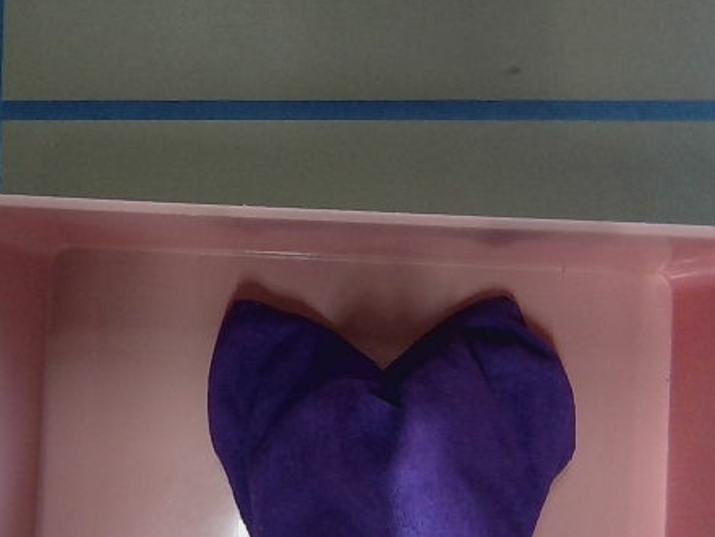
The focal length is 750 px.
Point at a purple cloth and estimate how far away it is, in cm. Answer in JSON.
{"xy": [391, 485], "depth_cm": 28.0}
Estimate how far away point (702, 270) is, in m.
0.34
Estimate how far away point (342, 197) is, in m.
0.37
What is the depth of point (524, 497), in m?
0.32
